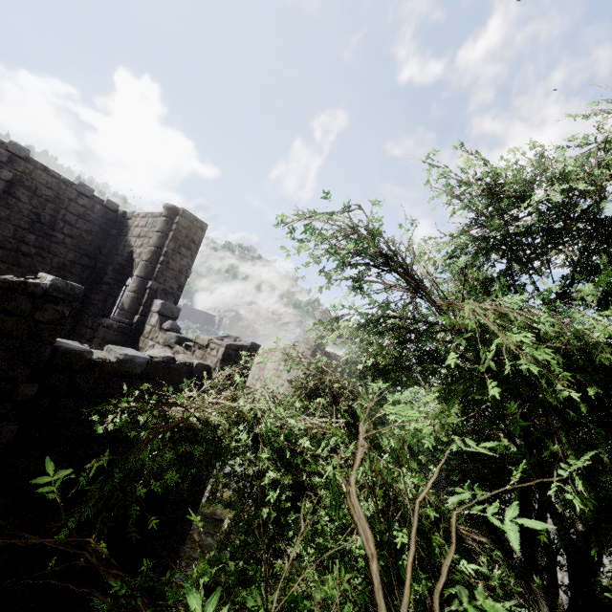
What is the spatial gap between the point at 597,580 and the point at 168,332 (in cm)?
1067

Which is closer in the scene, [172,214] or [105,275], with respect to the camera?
[172,214]

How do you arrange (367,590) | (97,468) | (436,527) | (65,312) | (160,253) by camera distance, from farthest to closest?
(160,253) → (97,468) → (65,312) → (436,527) → (367,590)

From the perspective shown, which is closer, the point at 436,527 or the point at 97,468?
the point at 436,527

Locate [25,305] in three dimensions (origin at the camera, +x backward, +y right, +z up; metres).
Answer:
(-4.79, -4.40, 0.01)

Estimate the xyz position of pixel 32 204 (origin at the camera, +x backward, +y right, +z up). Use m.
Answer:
(-11.91, -10.67, 3.97)

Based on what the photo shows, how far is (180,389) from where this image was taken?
7.80 metres

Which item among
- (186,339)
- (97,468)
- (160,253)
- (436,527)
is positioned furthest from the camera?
(160,253)

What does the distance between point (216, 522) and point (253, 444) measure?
17.0m

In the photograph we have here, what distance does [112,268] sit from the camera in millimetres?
13492

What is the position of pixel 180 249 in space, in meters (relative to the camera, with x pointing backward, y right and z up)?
(-11.84, -4.87, 2.20)

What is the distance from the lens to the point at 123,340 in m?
10.9

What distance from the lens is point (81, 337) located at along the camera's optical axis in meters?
12.9

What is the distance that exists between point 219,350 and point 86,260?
9752 mm

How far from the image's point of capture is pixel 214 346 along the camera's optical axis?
8484mm

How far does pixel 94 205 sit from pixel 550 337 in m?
16.6

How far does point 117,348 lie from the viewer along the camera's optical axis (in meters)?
6.74

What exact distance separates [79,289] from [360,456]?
19.3 feet

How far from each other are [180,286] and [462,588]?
41.3 feet

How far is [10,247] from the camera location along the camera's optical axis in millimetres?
11641

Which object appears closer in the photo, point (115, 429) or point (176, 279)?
point (115, 429)

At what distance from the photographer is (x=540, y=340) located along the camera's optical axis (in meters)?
2.15

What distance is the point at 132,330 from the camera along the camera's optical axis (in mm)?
10906
